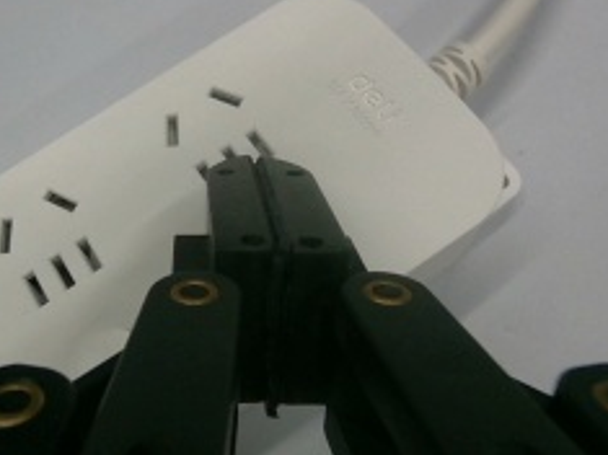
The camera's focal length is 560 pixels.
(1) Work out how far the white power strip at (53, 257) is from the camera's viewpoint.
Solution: 10.8 cm
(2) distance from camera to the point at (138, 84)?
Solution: 15.9 cm
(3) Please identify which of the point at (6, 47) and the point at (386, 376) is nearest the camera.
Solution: the point at (386, 376)
